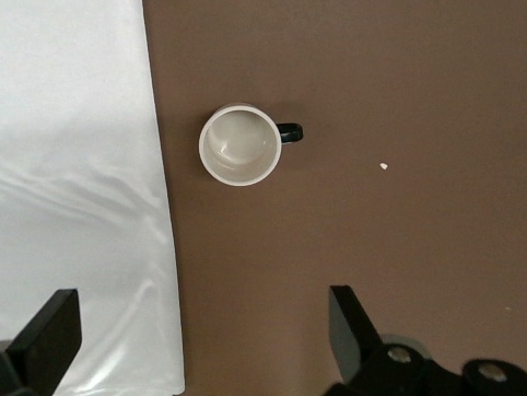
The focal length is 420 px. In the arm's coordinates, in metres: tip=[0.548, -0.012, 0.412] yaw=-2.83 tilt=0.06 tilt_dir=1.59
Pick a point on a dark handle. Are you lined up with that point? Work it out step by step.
Dark handle: pixel (290, 131)
Going straight down, the gripper lands at: (227, 132)
Gap right in the image ≈ 0.079 m
Gap up in the image ≈ 0.005 m
Image right, in the arm's axes = (cos(yaw), sin(yaw)) = (cos(-2.83), sin(-2.83)) = (-0.952, -0.307)
Image up, in the arm's axes = (-sin(yaw), cos(yaw)) = (0.307, -0.952)
Move = gap right × image right + gap up × image up = 0.079 × (-0.952, -0.307) + 0.005 × (0.307, -0.952) = (-0.074, -0.029) m
Goal = tip + move = (0.548, -0.012) + (-0.074, -0.029) = (0.474, -0.041) m
Length of the move = √((-0.074)² + (-0.029)²) = 0.079 m
Lined up (within 0.02 m)? 0.079 ≥ 0.02, so no
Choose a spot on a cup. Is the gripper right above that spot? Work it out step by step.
Cup: pixel (242, 140)
Going straight down, the gripper lands at: (227, 132)
Gap right in the image ≈ 0.019 m
Gap up in the image ≈ -0.012 m
Image right, in the arm's axes = (cos(yaw), sin(yaw)) = (cos(-2.83), sin(-2.83)) = (-0.952, -0.307)
Image up, in the arm's axes = (-sin(yaw), cos(yaw)) = (0.307, -0.952)
Move = gap right × image right + gap up × image up = 0.019 × (-0.952, -0.307) + (-0.012) × (0.307, -0.952) = (-0.022, 0.006) m
Goal = tip + move = (0.548, -0.012) + (-0.022, 0.006) = (0.526, -0.006) m
Length of the move = √((-0.022)² + 0.006²) = 0.023 m
Lined up (within 0.02 m)? 0.023 ≥ 0.02, so no
